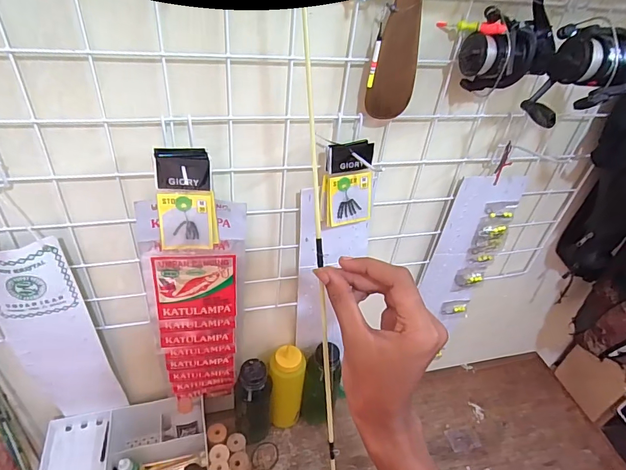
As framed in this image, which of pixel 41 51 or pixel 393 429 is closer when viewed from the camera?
pixel 393 429

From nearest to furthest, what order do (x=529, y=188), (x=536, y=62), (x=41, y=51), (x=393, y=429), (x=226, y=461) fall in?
(x=393, y=429) → (x=41, y=51) → (x=536, y=62) → (x=529, y=188) → (x=226, y=461)

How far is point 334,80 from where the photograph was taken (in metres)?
0.422

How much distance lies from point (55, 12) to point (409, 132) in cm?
37.2

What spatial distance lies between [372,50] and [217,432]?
633 millimetres

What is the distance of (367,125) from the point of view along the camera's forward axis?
45.4 cm

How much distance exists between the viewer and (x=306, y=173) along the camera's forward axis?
0.478 m

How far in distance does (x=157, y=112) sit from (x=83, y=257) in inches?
8.04

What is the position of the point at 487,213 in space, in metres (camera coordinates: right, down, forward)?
(0.242, -0.029, 0.557)

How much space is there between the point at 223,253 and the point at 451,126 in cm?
31.6

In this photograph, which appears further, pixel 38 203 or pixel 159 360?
pixel 159 360

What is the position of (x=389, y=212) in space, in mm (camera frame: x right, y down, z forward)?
(104, -31, 545)

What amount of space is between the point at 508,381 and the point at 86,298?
0.822 m

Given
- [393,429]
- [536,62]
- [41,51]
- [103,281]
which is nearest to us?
[393,429]

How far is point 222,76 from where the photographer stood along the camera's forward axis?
0.387m

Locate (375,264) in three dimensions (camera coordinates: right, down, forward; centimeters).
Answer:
(4.5, 2.2, 29.3)

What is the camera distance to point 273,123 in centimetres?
42.7

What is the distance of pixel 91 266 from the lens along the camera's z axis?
0.484 meters

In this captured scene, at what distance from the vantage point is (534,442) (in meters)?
0.767

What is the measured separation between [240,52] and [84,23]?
0.128m

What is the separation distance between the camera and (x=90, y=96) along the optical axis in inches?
14.51

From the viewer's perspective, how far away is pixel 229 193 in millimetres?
467
